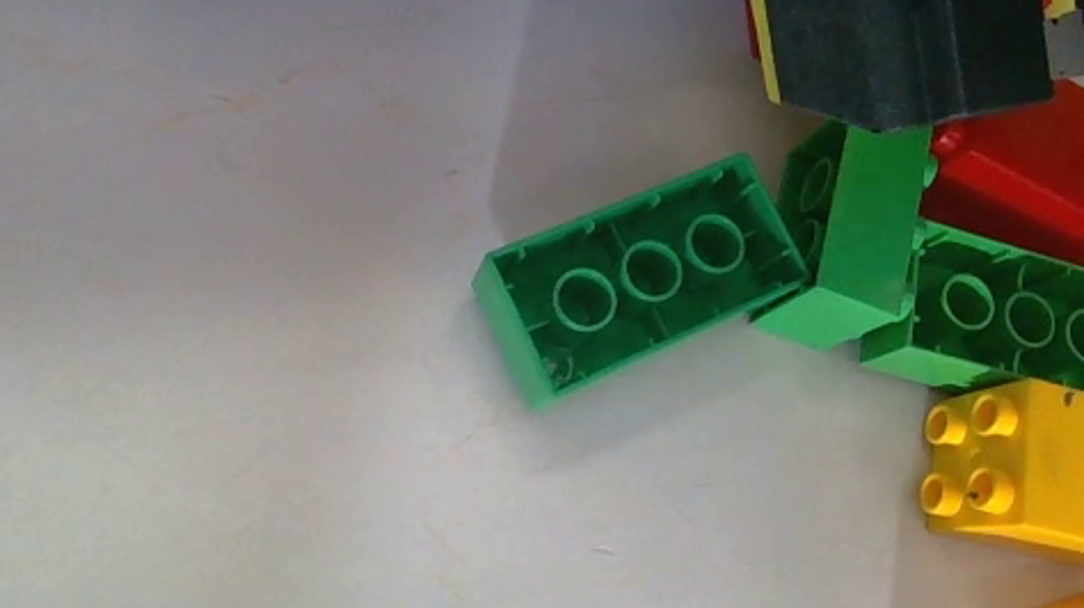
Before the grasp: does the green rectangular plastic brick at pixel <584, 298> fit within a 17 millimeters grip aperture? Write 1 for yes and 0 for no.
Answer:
0
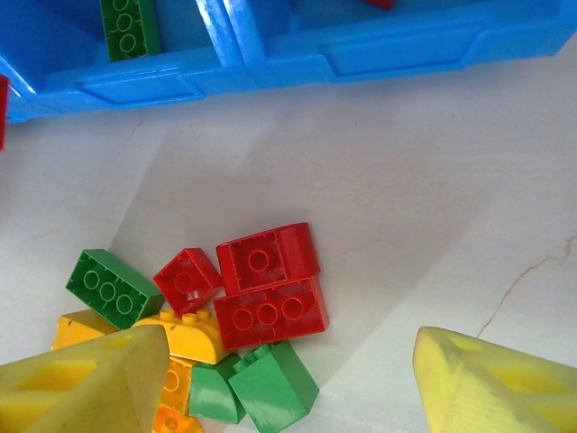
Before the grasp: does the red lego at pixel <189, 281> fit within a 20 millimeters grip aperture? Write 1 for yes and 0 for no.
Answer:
0
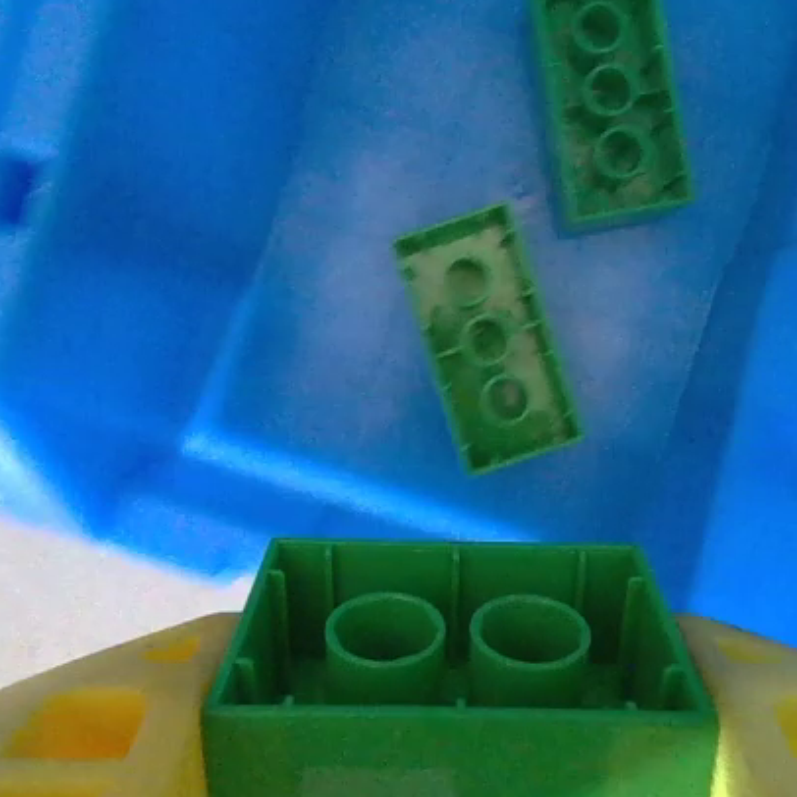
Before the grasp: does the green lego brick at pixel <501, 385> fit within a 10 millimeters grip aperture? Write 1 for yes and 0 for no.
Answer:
0
